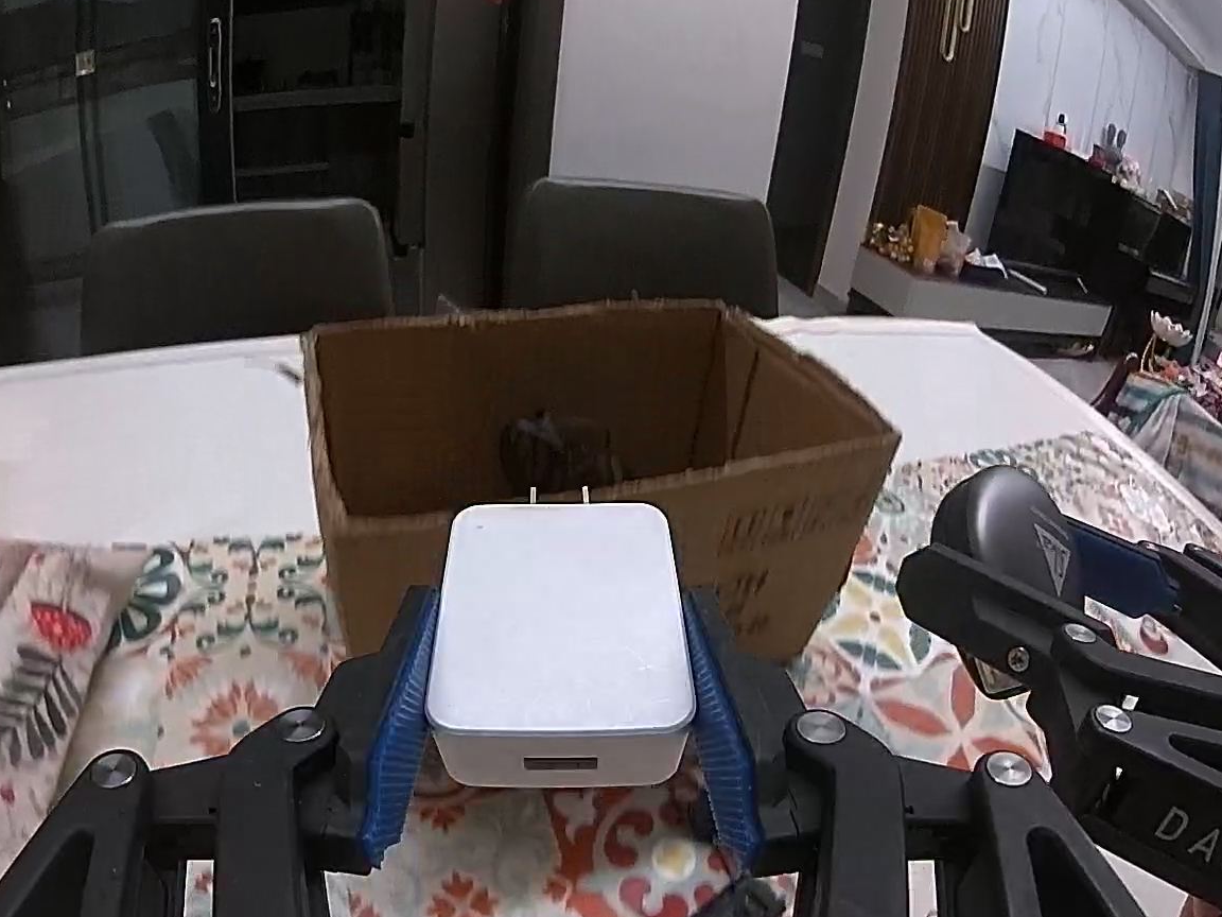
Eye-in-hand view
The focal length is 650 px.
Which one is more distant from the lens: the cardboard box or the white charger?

cardboard box

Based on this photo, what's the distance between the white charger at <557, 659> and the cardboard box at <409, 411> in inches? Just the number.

9.2

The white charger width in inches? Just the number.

1.7

